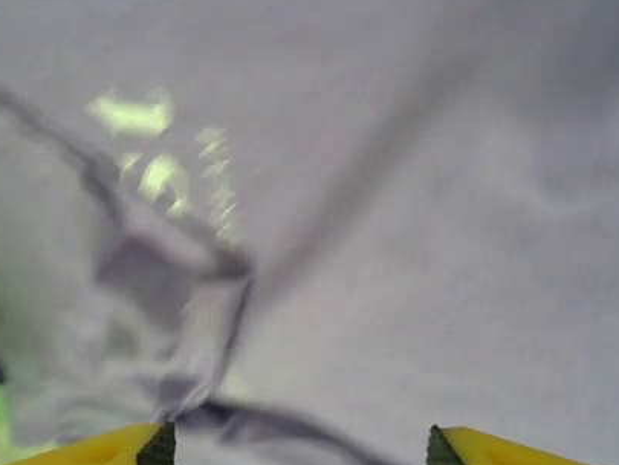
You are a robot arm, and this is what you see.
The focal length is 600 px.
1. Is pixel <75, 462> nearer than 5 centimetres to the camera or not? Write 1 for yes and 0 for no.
0
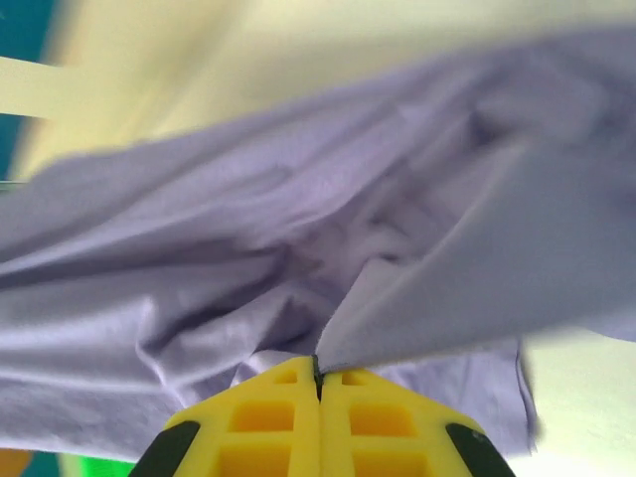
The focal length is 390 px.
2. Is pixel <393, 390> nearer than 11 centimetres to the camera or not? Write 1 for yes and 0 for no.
1
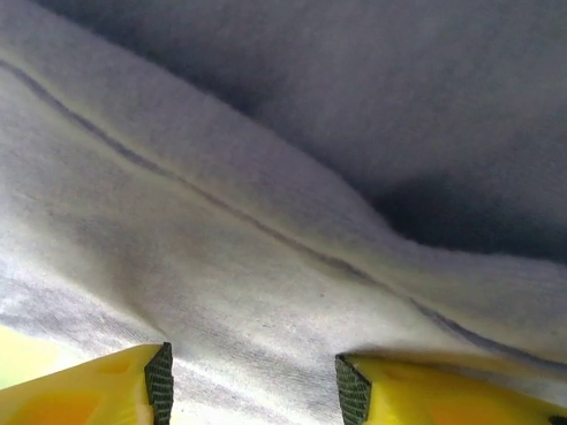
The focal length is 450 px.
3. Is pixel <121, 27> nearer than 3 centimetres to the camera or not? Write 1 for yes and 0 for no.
0
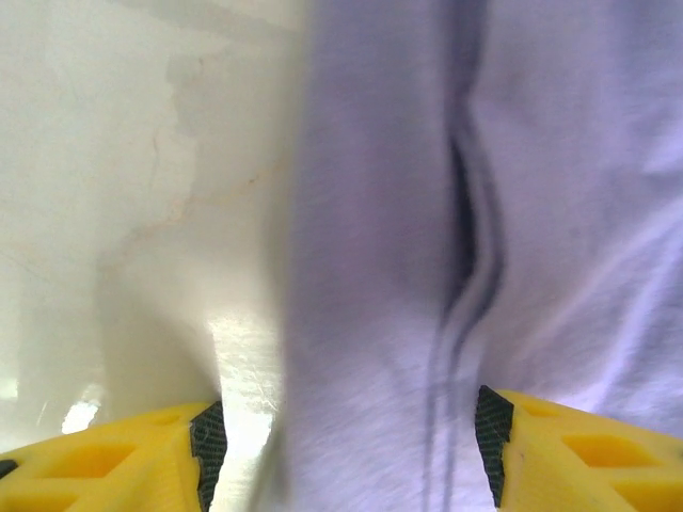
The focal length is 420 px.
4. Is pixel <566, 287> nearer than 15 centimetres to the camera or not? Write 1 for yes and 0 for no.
1
